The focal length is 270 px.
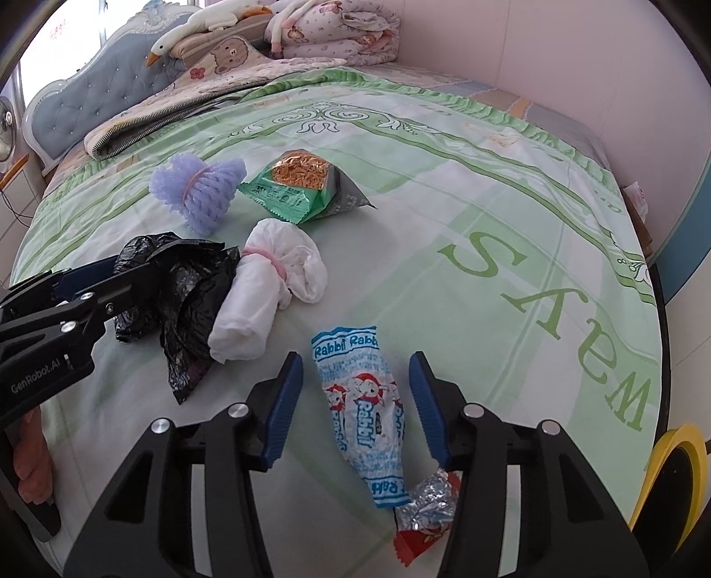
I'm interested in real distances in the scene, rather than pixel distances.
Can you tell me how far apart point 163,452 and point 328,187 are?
15.7 cm

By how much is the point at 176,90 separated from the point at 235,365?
135.5 cm

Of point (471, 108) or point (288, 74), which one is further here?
point (288, 74)

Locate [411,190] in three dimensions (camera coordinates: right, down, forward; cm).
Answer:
(4.6, -8.4, 22.1)

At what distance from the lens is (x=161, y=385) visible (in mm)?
109

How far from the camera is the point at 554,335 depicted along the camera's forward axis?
0.450ft

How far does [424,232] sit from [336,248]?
2.52 inches

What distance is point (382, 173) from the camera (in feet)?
0.790

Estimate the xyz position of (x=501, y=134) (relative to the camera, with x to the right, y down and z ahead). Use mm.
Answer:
(257, -275, 381)

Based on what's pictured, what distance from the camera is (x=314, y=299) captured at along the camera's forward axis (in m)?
0.139

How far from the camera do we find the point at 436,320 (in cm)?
14.1

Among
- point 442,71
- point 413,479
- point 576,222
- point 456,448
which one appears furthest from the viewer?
point 442,71

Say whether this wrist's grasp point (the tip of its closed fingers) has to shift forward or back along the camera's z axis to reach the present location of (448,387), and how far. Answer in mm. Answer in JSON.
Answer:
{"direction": "back", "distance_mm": 41}

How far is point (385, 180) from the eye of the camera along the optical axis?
0.760 ft

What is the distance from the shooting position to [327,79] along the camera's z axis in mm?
627

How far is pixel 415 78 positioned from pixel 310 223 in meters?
1.024

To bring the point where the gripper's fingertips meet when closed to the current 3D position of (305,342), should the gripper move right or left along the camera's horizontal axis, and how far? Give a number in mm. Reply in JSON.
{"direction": "left", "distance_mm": 27}

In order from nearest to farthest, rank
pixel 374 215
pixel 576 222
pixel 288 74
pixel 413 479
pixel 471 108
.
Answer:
1. pixel 413 479
2. pixel 374 215
3. pixel 576 222
4. pixel 471 108
5. pixel 288 74

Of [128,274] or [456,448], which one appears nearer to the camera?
[456,448]

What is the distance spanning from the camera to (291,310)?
14.1 cm

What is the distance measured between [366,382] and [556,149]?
55.8 cm

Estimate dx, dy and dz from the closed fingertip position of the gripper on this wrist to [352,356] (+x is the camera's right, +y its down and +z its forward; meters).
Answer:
(-0.003, -0.008, -0.016)

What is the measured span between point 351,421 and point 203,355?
71mm

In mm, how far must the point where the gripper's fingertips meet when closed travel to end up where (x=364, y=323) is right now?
21

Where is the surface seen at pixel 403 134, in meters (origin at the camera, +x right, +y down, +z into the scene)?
(0.061, -0.206, 0.321)

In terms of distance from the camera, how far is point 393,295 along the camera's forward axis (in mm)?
151

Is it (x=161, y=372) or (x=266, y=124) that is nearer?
(x=161, y=372)
